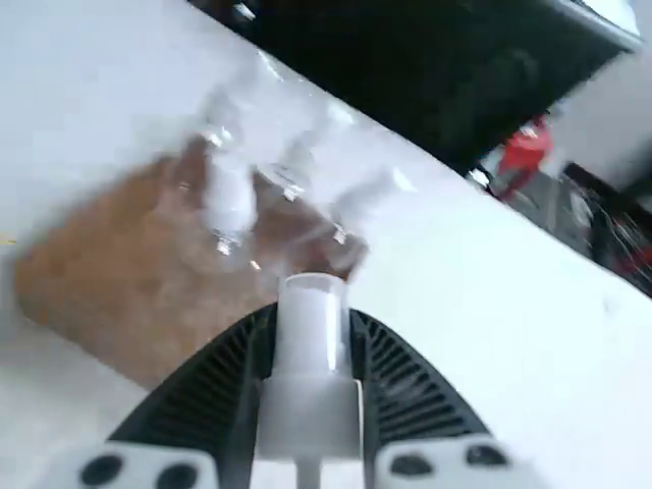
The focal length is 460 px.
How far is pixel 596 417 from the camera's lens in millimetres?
413

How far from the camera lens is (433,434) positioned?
8.0 cm

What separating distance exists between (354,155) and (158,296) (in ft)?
0.891

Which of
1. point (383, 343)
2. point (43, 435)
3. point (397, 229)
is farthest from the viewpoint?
point (397, 229)

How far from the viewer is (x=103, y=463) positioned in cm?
7.1

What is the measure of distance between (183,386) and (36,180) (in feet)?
1.018

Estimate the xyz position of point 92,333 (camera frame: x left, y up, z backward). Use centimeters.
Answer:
(13.5, -4.9, -25.7)

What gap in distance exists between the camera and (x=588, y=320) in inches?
18.85

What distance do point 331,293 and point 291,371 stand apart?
0.95 inches

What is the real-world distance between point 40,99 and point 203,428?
389 mm

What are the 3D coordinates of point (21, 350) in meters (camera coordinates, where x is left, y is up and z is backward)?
(0.174, -0.059, -0.256)

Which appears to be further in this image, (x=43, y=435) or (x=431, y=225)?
(x=431, y=225)

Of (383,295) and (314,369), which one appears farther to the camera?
(383,295)

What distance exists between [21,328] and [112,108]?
0.684ft

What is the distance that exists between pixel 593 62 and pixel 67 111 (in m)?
0.556

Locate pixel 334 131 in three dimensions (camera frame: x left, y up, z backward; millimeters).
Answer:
(0, 120, -489)

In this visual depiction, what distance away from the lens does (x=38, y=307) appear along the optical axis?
25.5cm

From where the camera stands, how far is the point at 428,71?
2.072 ft

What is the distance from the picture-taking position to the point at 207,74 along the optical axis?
0.460 meters

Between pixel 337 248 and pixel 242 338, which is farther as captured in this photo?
pixel 337 248

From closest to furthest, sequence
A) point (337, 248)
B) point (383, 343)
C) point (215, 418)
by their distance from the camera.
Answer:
point (215, 418)
point (383, 343)
point (337, 248)

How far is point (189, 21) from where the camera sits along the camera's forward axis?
495 millimetres

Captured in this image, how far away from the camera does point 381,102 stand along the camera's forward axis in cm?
68.7
